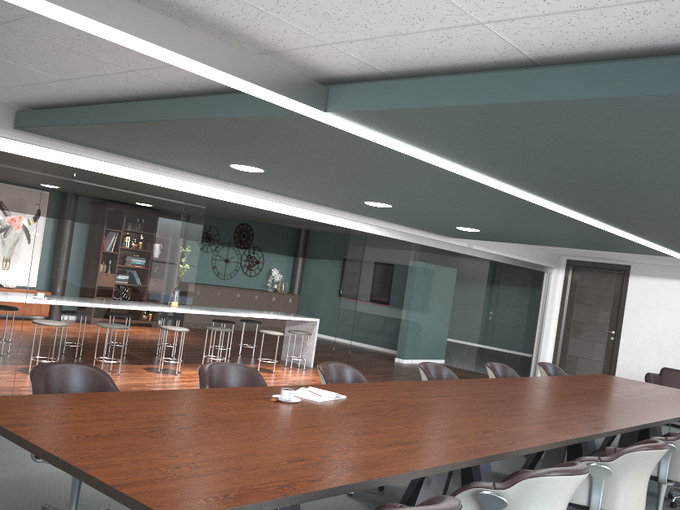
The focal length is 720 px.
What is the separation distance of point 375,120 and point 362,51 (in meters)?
0.44

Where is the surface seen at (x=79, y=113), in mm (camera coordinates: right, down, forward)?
(-1582, -858, 4396)

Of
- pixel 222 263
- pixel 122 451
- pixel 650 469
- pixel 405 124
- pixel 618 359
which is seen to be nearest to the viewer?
pixel 122 451

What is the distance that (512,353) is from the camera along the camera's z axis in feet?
36.5

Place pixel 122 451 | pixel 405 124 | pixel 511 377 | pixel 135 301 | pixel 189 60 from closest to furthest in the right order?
1. pixel 122 451
2. pixel 189 60
3. pixel 405 124
4. pixel 135 301
5. pixel 511 377

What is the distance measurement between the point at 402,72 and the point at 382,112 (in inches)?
6.8

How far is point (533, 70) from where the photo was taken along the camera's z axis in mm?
2470

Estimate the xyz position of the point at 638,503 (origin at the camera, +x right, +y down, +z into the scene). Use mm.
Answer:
(1460, 1215, 3509)

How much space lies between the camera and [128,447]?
2.33 m

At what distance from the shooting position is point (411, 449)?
2.88 metres

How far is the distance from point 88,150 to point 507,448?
382 centimetres

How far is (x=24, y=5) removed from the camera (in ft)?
7.05

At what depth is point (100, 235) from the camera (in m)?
5.64

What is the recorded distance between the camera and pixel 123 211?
5774 mm

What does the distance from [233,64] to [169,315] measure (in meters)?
3.89

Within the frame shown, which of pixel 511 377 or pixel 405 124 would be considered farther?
pixel 511 377

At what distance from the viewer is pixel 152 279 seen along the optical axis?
19.8 ft

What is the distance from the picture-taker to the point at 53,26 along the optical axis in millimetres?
2943

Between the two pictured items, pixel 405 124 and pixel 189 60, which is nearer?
pixel 189 60

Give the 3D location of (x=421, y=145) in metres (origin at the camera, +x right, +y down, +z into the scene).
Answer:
(0.39, -0.53, 3.48)

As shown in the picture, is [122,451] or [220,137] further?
[220,137]

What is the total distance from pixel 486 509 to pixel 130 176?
410cm

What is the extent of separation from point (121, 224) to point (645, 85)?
4457 millimetres
